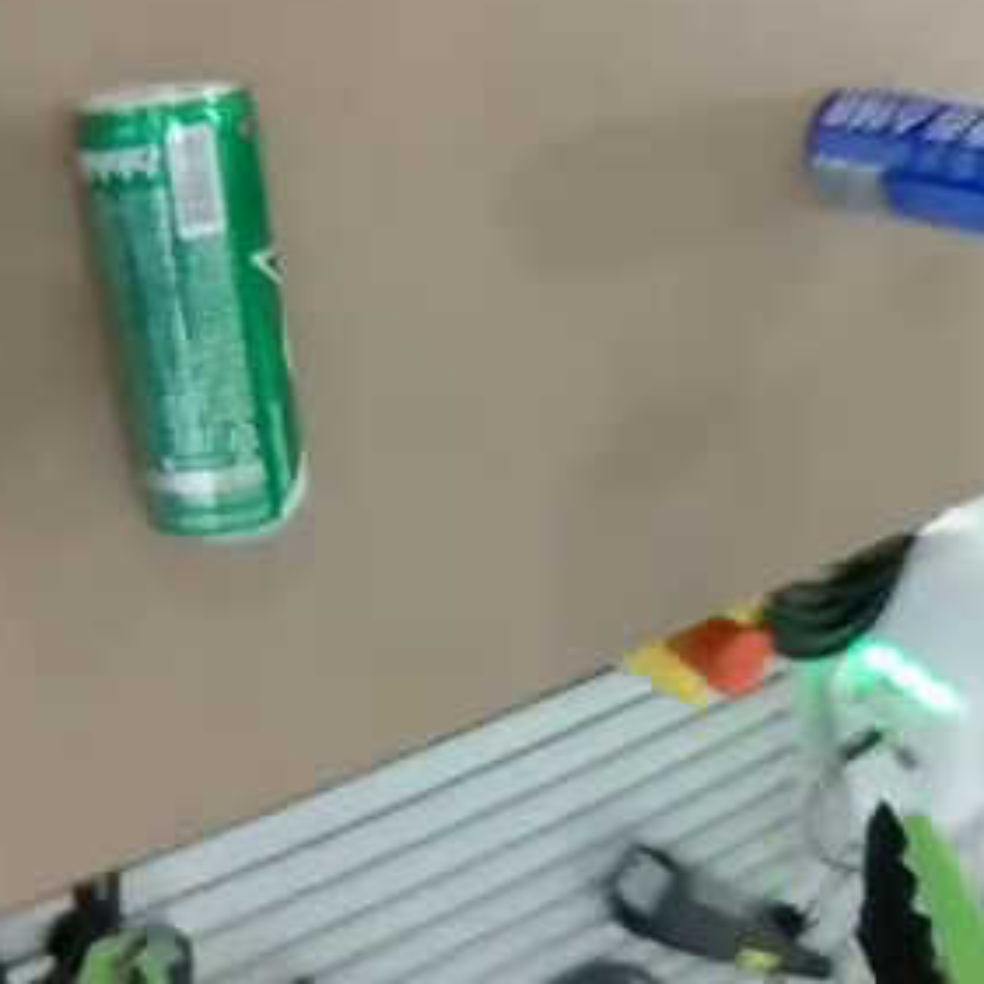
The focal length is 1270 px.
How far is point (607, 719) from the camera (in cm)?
72.3
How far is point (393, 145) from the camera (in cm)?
40.7
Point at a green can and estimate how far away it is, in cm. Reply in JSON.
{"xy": [166, 155], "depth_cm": 32.6}
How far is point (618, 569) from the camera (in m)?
0.512
